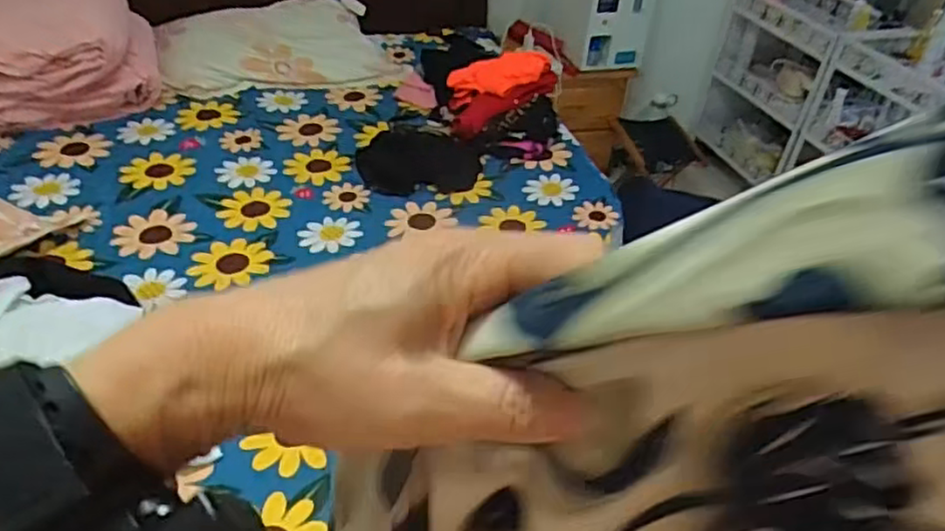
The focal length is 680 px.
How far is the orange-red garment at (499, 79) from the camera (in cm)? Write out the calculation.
Opposite edges: (451, 90), (550, 59)
Actual span ~ 26.6 cm
Span in the image = sqrt((550 - 451)**2 + (90 - 59)**2) = 104 px
Distance from the camera = focal length * actual span / span in the image = 680 * 26.6 / 104 = 173.9 cm
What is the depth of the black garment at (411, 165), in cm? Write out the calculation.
Opposite edges: (355, 164), (479, 156)
Actual span ~ 30.7 cm
Span in the image = sqrt((479 - 355)**2 + (164 - 156)**2) = 124 px
Distance from the camera = focal length * actual span / span in the image = 680 * 30.7 / 124 = 168.4 cm
